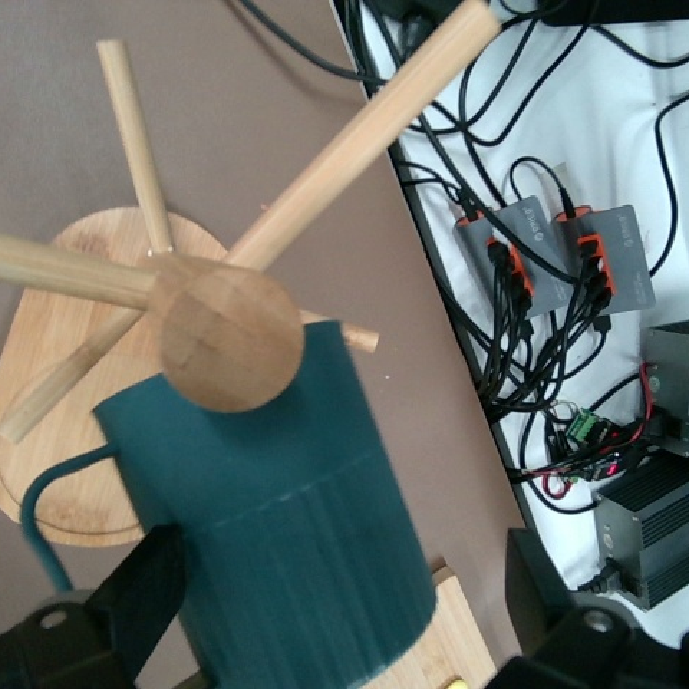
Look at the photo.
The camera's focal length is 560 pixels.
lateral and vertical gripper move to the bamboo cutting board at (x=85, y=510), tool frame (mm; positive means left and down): [176, 55]
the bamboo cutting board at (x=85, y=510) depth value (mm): 350
